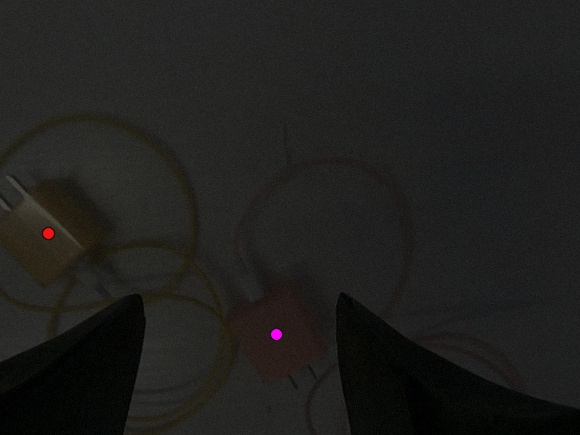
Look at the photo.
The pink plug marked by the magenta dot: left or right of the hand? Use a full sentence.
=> To reach the pink plug marked by the magenta dot, the hand has to go right.
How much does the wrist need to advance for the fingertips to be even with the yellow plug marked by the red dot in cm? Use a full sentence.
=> The approach-axis offset between the TCP and the yellow plug marked by the red dot is 8.1 cm.
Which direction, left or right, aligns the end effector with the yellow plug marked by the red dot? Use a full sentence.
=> Relative to my fingers, the yellow plug marked by the red dot is on my left.
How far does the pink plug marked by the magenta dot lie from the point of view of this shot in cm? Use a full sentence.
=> The camera's distance to the pink plug marked by the magenta dot comes out to 26.0 cm.
